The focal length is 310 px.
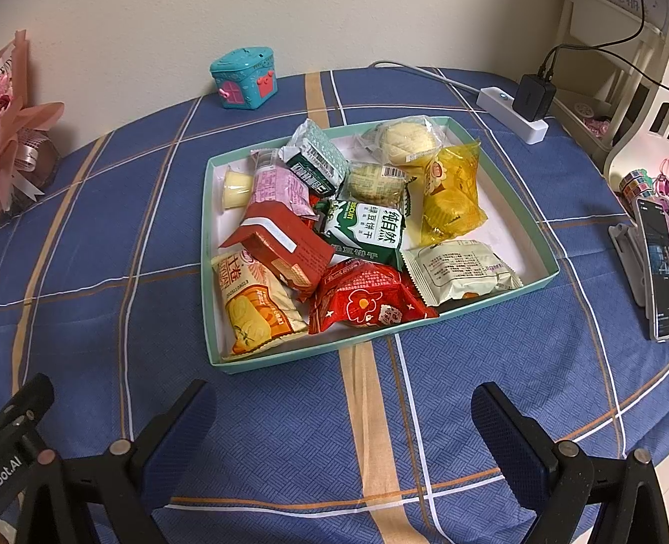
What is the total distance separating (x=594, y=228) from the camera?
0.896 ft

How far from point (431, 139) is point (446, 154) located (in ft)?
0.142

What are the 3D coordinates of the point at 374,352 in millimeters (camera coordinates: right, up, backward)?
(30, -60, -222)

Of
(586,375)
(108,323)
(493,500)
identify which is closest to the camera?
(493,500)

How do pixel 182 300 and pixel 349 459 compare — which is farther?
pixel 182 300

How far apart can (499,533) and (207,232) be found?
1.148 ft

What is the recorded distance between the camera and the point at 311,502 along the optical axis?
0.166 m

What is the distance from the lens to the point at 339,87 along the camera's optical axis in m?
0.428

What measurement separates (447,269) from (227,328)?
0.559 ft

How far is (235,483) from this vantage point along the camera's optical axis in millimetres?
173

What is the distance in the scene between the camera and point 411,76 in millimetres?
450

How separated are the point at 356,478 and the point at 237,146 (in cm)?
38.1

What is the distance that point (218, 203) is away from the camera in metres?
0.301

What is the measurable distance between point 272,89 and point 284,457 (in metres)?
0.486

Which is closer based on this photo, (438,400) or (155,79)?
(438,400)

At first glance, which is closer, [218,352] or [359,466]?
[359,466]

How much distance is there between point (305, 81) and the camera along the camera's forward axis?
17.81 inches

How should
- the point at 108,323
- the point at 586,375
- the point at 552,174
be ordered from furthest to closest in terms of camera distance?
1. the point at 552,174
2. the point at 108,323
3. the point at 586,375

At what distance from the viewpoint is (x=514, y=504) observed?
14.8 cm

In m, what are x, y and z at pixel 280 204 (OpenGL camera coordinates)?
(-0.040, 0.051, -0.224)

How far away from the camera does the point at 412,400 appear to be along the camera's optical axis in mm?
201

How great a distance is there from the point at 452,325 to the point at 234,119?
400mm

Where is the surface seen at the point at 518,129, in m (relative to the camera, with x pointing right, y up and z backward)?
(0.265, 0.213, -0.353)
